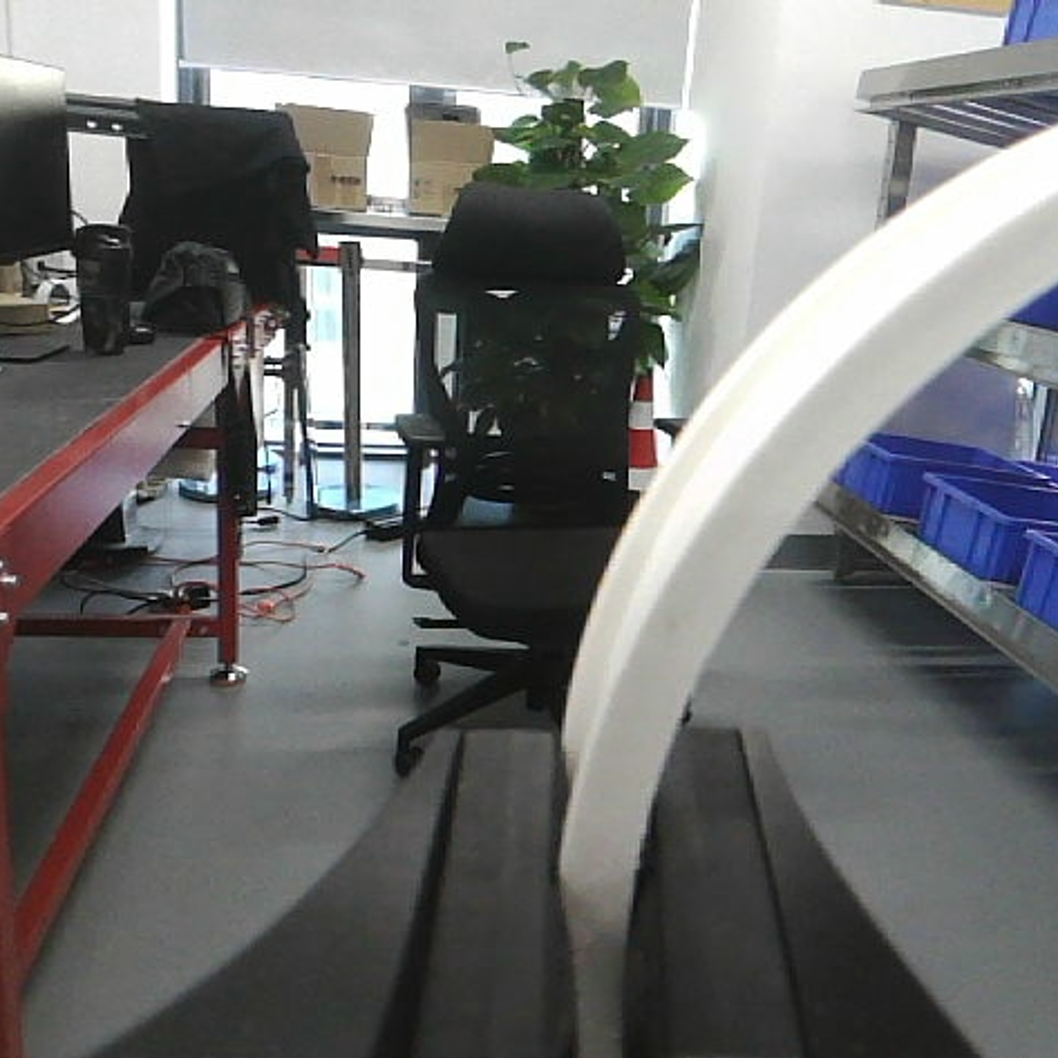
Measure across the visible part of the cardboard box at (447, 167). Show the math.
Physical size ~ 20.8 cm
Edge pixels: (410, 167), (479, 167)
Apparent size = 479 - 410 = 69 px
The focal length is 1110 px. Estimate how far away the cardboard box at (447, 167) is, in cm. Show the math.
Depth = focal length * physical size / apparent size = 1110 * 20.8 / 69 = 334.6 cm
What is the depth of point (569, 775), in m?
0.092
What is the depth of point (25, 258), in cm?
187.0
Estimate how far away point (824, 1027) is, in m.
0.069
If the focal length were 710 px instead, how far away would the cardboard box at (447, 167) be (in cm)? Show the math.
Depth = focal length * physical size / apparent size = 710 * 20.8 / 69 = 214.0 cm
